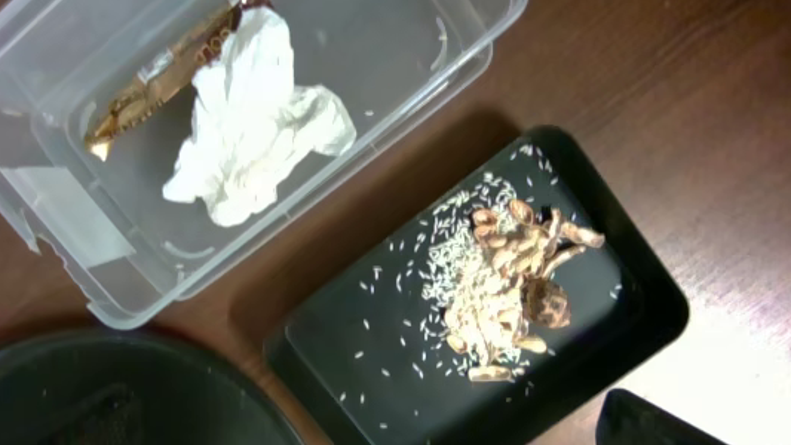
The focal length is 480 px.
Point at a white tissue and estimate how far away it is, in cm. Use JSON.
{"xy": [266, 120], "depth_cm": 33.4}
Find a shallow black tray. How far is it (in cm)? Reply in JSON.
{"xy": [460, 423], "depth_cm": 39.0}
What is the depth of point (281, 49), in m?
0.321
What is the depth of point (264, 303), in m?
0.389
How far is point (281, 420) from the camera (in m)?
0.392
